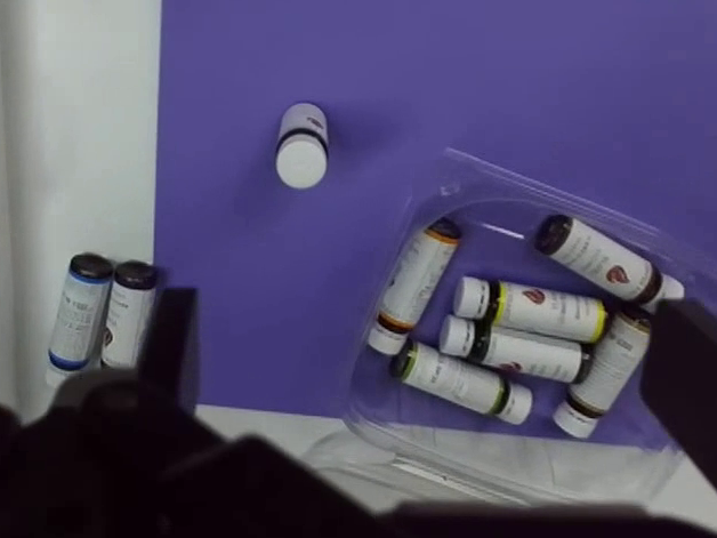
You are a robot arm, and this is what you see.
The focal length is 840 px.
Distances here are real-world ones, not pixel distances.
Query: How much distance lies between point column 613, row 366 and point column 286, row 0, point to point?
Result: About 25.8 centimetres.
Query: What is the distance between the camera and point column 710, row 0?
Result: About 42.1 centimetres.
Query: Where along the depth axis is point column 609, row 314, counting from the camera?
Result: About 46.7 centimetres.
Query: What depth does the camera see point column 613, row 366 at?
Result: About 46.7 centimetres.
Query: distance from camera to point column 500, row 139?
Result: About 44.1 centimetres.
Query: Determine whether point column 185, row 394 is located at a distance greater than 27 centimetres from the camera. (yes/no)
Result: No.
